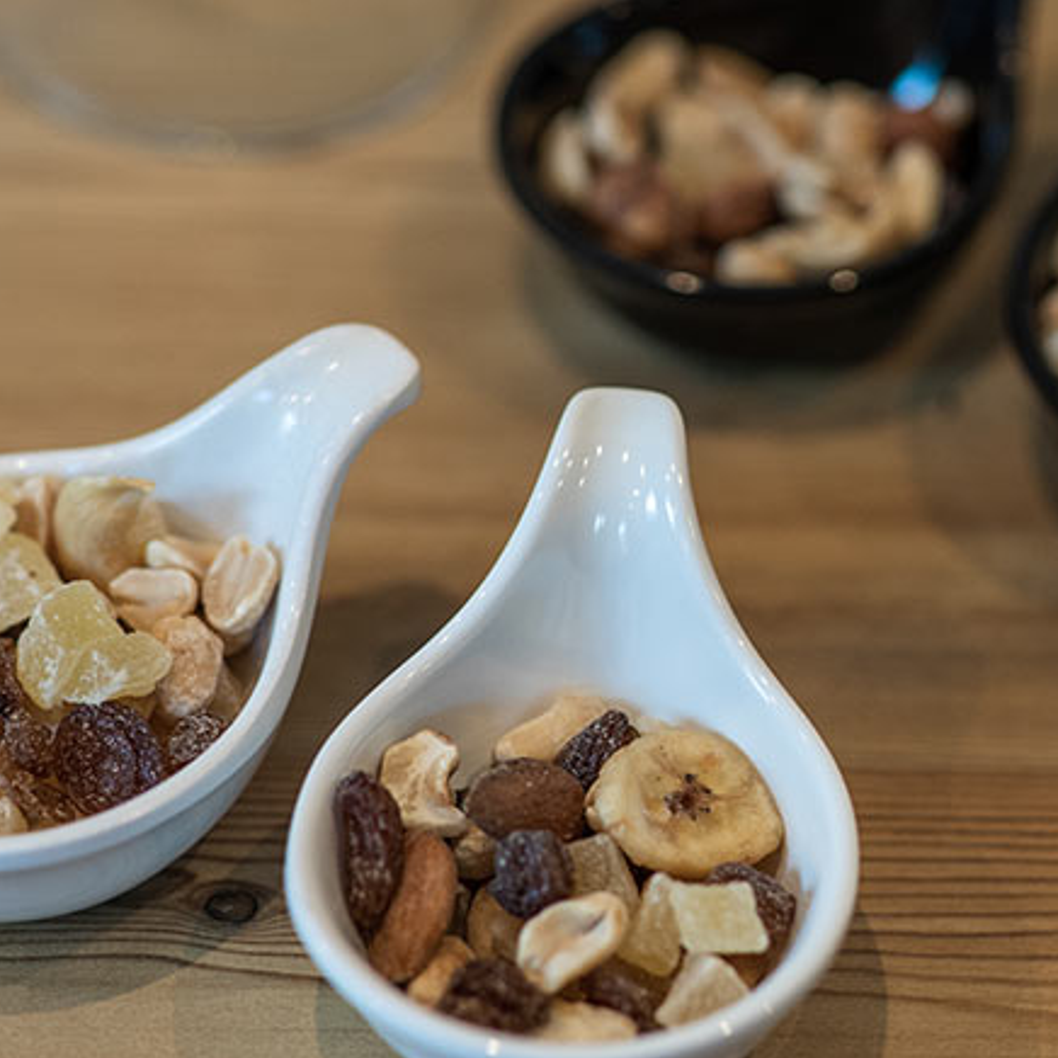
What is the distance between the camera and the dried fruit piece seen at (685, 804), in metres? Format: JSON
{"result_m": 0.531}
What is the distance between the camera and the point at (573, 729), in metres? Format: JSON
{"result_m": 0.545}
What is the distance between the camera and the white ceramic bowl seen at (634, 651), in metres? Format: JSON
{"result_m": 0.550}
What is the distance between the camera and the point at (862, 724), in metres? Format: JSON
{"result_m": 0.592}
What is the distance between the camera and the raisin seen at (367, 848), in metres? Format: JSON
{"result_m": 0.512}
What is the distance between the camera and the white spoon dish with nuts seen at (37, 646), in metres? Format: JSON
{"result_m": 0.533}
does the point at (275, 450) sit further than 1 metre away from the lens
Format: JSON
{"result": false}
